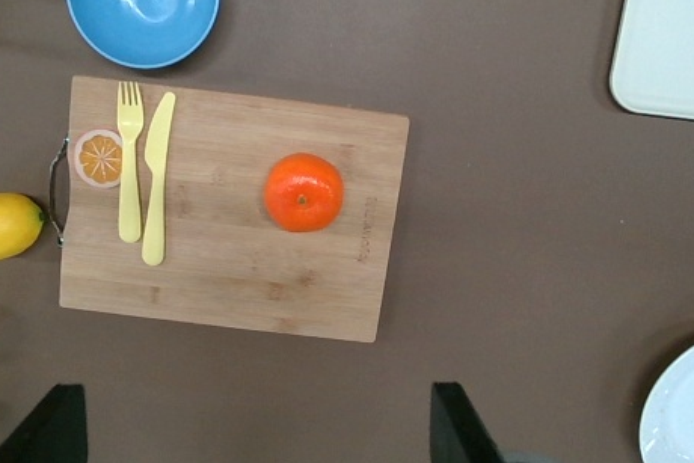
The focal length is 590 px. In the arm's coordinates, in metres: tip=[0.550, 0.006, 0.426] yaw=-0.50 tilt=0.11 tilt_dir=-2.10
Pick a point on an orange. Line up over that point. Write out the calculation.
Orange: at (304, 183)
Spot straight below the gripper: (287, 157)
Error right in the image: about 0.015 m
Error up in the image: about -0.018 m
Image right, in the arm's axes = (cos(yaw), sin(yaw)) = (cos(-0.50), sin(-0.50)) = (0.878, -0.479)
Image up, in the arm's axes = (-sin(yaw), cos(yaw)) = (0.479, 0.878)
Move = error right * image right + error up * image up = 0.015 * (0.878, -0.479) + (-0.018) * (0.479, 0.878) = (0.005, -0.023) m
Target = tip + move = (0.550, 0.006) + (0.005, -0.023) = (0.555, -0.017) m
Distance to move = sqrt(0.005^2 + (-0.023)^2) = 0.024 m
Lined up before the move (within 0.02 m)? 0.024 >= 0.02, so no
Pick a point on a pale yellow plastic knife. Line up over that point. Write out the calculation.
Pale yellow plastic knife: at (157, 144)
Spot straight below the gripper: (287, 157)
Error right in the image: about -0.127 m
Error up in the image: about 0.011 m
Image right, in the arm's axes = (cos(yaw), sin(yaw)) = (cos(-0.50), sin(-0.50)) = (0.878, -0.479)
Image up, in the arm's axes = (-sin(yaw), cos(yaw)) = (0.479, 0.878)
Move = error right * image right + error up * image up = -0.127 * (0.878, -0.479) + 0.011 * (0.479, 0.878) = (-0.106, 0.070) m
Target = tip + move = (0.550, 0.006) + (-0.106, 0.070) = (0.444, 0.076) m
Distance to move = sqrt((-0.106)^2 + 0.070^2) = 0.127 m
Lined up before the move (within 0.02 m)? 0.127 >= 0.02, so no
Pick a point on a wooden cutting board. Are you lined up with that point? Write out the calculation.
Wooden cutting board: at (234, 272)
Spot straight below the gripper: (287, 157)
Error right in the image: about -0.058 m
Error up in the image: about -0.122 m
Image right, in the arm's axes = (cos(yaw), sin(yaw)) = (cos(-0.50), sin(-0.50)) = (0.878, -0.479)
Image up, in the arm's axes = (-sin(yaw), cos(yaw)) = (0.479, 0.878)
Move = error right * image right + error up * image up = -0.058 * (0.878, -0.479) + (-0.122) * (0.479, 0.878) = (-0.109, -0.079) m
Target = tip + move = (0.550, 0.006) + (-0.109, -0.079) = (0.441, -0.073) m
Distance to move = sqrt((-0.109)^2 + (-0.079)^2) = 0.135 m
Lined up (within 0.02 m)? 0.135 >= 0.02, so no
